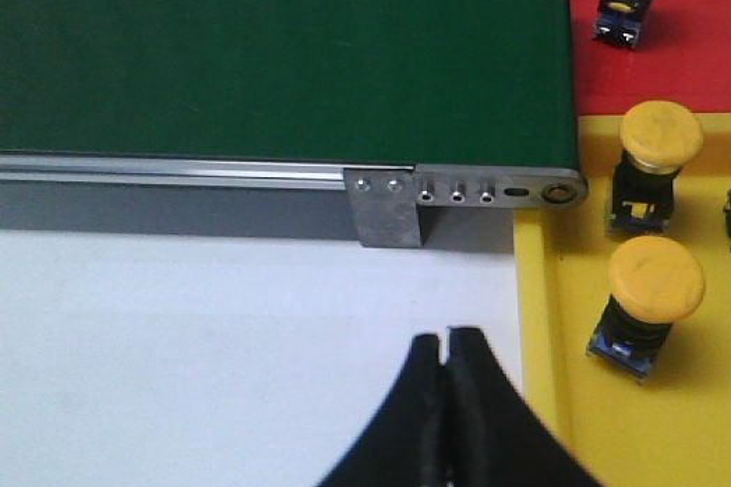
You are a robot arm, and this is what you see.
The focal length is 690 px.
Is the gripper opening of 2 cm wide enough to fit around the yellow cap at <656, 279>? Return a boolean.
=> False
To get the yellow cap at <656, 279> to the horizontal middle of the wrist-camera image, which way does it need to be moved sideways?
=> left
